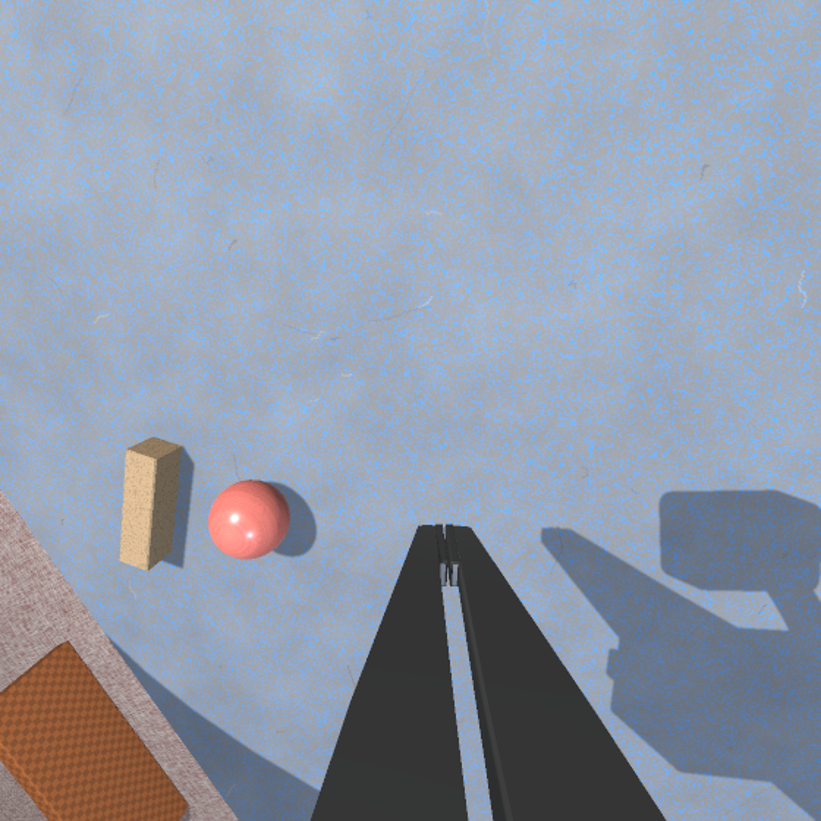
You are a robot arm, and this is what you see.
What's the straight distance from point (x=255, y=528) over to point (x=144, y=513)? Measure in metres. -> 0.07 m
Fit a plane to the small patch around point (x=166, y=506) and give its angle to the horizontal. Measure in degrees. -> 90°
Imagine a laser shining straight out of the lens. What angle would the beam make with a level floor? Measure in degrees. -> 71°
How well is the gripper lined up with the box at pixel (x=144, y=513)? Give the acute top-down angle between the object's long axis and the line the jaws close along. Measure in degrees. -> 77°
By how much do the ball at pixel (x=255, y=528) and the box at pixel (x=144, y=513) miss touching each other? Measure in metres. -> 0.03 m
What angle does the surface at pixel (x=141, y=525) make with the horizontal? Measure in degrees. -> 1°
